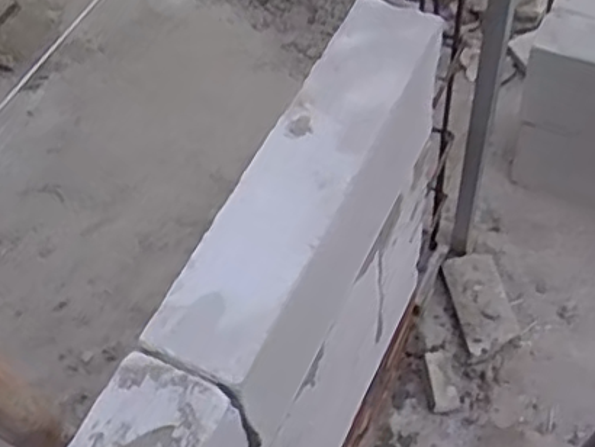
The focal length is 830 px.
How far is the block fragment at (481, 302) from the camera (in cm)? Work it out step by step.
Edge pixels: (461, 256), (494, 353)
Physical size ≈ 19.3 cm
Size in pixels = sqrt((494 - 461)^2 + (353 - 256)^2) = 102 px
Distance from the camera = focal length * physical size / size in pixels = 830 * 19.3 / 102 = 157.0 cm
